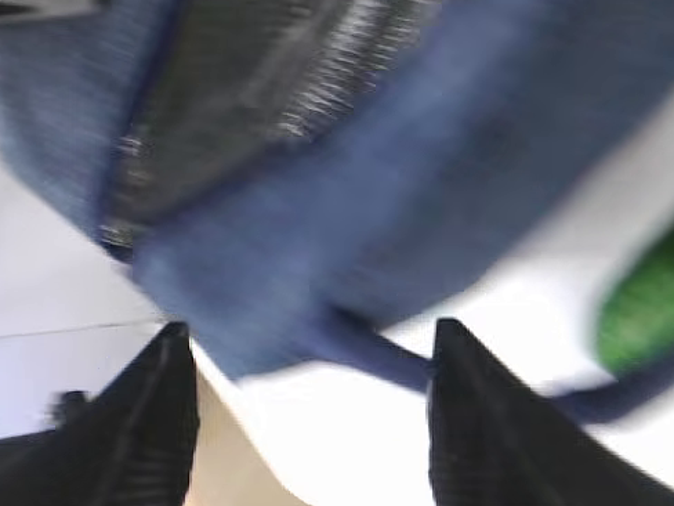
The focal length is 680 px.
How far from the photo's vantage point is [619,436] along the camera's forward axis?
28.8 centimetres

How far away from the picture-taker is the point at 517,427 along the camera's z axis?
8.5cm

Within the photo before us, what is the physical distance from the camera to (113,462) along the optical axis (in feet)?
0.25

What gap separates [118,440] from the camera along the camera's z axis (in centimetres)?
8.0

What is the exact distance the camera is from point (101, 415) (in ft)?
0.28

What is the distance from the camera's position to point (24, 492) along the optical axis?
0.229 feet

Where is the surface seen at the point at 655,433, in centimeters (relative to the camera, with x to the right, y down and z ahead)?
(12.3, 7.0, 27.4)

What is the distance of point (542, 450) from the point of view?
80 mm

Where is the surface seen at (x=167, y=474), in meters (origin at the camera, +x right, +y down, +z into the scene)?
(-0.025, 0.032, 0.101)

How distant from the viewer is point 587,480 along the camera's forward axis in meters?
0.07
